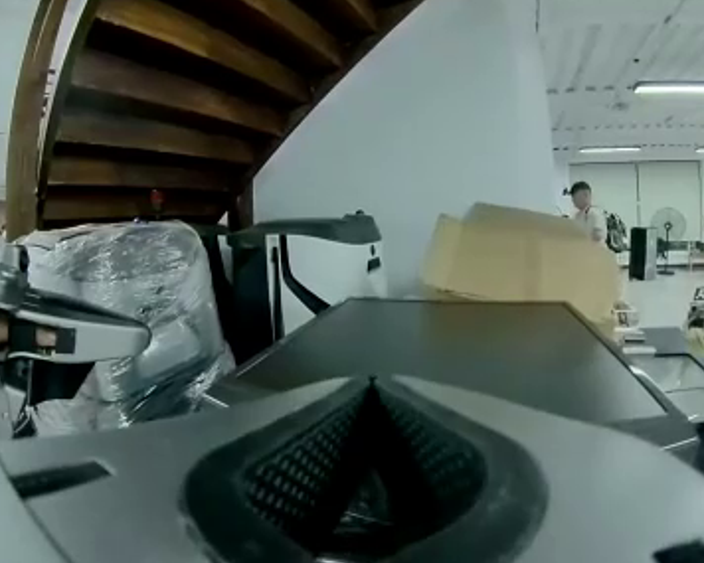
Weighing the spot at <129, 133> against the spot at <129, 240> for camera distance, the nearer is the spot at <129, 240>.
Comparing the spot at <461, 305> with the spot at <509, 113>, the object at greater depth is the spot at <509, 113>.
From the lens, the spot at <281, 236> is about 121.1 cm away.
